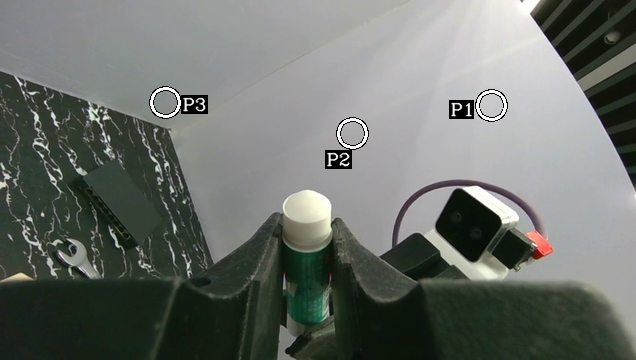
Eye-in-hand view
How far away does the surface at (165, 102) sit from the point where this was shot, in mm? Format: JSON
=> {"value_mm": 823}
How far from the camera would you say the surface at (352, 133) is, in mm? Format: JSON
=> {"value_mm": 821}
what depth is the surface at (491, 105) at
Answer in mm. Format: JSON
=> {"value_mm": 722}
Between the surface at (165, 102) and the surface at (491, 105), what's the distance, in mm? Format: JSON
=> {"value_mm": 786}
